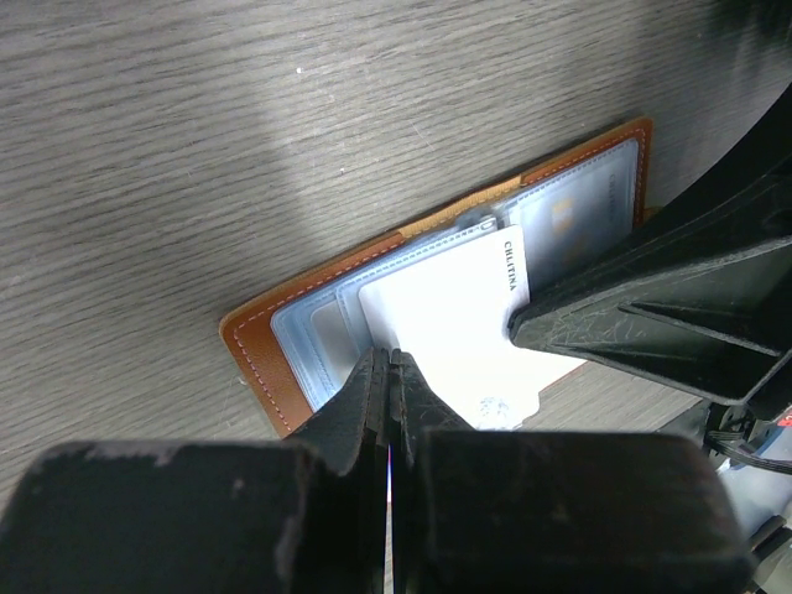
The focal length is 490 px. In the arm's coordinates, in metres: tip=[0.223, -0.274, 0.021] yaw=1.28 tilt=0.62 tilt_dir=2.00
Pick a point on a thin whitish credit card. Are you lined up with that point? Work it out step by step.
Thin whitish credit card: at (443, 308)
Where the gripper would land if it went straight down: (370, 342)
Offset right in the image ≈ 0.022 m
Offset up in the image ≈ 0.012 m
Image right, in the arm's axes = (cos(yaw), sin(yaw)) = (cos(1.28), sin(1.28)) = (0.287, 0.958)
Image up, in the arm's axes = (-sin(yaw), cos(yaw)) = (-0.958, 0.287)
Move = offset right × image right + offset up × image up = 0.022 × (0.287, 0.958) + 0.012 × (-0.958, 0.287) = (-0.005, 0.025) m
Target = tip + move = (0.223, -0.274) + (-0.005, 0.025) = (0.218, -0.249) m
Length of the move = √((-0.005)² + 0.025²) = 0.025 m
Lined up (within 0.02 m)? 0.025 ≥ 0.02, so no
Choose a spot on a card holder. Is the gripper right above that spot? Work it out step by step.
Card holder: at (295, 340)
Where the gripper would land if it went straight down: (370, 342)
Offset right in the image ≈ -0.026 m
Offset up in the image ≈ 0.012 m
Image right, in the arm's axes = (cos(yaw), sin(yaw)) = (cos(1.28), sin(1.28)) = (0.287, 0.958)
Image up, in the arm's axes = (-sin(yaw), cos(yaw)) = (-0.958, 0.287)
Move = offset right × image right + offset up × image up = -0.026 × (0.287, 0.958) + 0.012 × (-0.958, 0.287) = (-0.019, -0.021) m
Target = tip + move = (0.223, -0.274) + (-0.019, -0.021) = (0.204, -0.295) m
Length of the move = √((-0.019)² + (-0.021)²) = 0.028 m
Lined up (within 0.02 m)? 0.028 ≥ 0.02, so no
